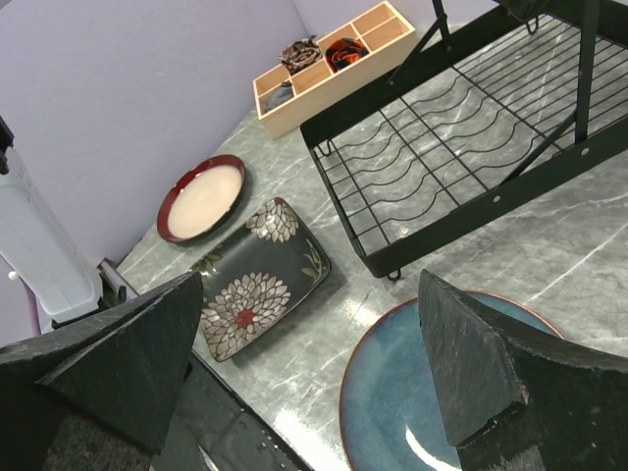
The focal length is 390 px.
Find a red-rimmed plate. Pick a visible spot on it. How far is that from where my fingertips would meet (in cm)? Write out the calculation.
Where the fingertips would meet: at (307, 281), depth ≈ 14.9 cm
Red-rimmed plate: at (232, 161), depth ≈ 73.6 cm
Forward = object depth − fingertip depth = 73.6 − 14.9 = 58.7 cm
Right of the fingertips ≈ -16.6 cm
Down from the fingertips ≈ -15.6 cm
Straight-line distance = √(forward² + right² + down²) = √(58.7² + (-16.6)² + (-15.6)²) = 63.0 cm
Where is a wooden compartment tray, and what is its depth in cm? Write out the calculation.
Pixel: (389, 38)
Opposite edges: (258, 113), (407, 22)
Apparent size = √((407 − 258)² + (113 − 22)²) = 175 px
Actual size ≈ 30.8 cm
Distance = focal length × actual size ÷ apparent size = 390 × 30.8 ÷ 175 = 68.6 cm
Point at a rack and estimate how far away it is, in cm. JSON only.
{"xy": [492, 117], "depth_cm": 52.4}
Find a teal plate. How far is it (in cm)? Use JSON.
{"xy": [391, 424], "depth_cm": 35.8}
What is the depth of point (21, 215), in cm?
37.4
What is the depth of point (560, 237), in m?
0.40
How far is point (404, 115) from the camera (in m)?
0.60
